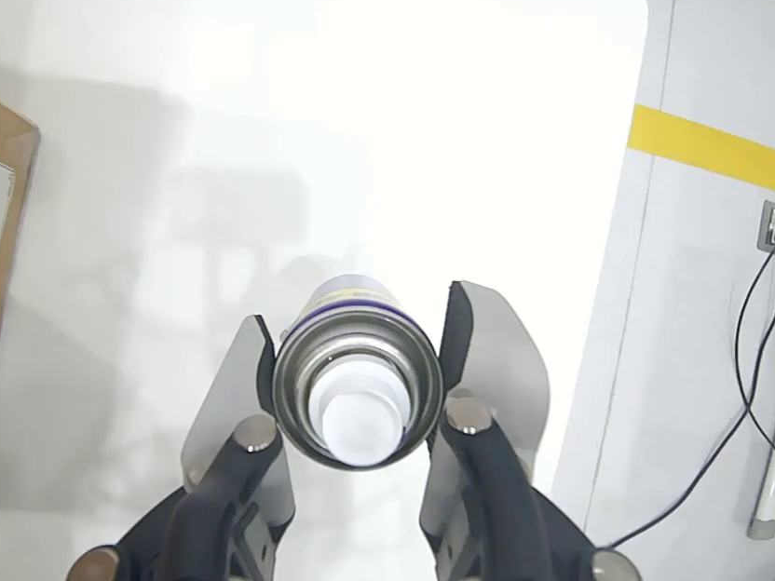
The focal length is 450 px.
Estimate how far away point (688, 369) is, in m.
0.98
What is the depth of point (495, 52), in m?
0.26
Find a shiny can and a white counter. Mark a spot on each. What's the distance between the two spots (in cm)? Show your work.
Shiny can: at (351, 352), depth: about 9.9 cm
White counter: at (351, 87), depth: about 24.6 cm
Difference across the image: about 12.9 cm
Depth difference = 24.6 - 9.9 = 14.7 cm
Distance = sqrt(difference across the image^2 + depth difference^2) = sqrt(12.9^2 + 14.7^2) = 19.6 cm
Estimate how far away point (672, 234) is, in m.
0.97
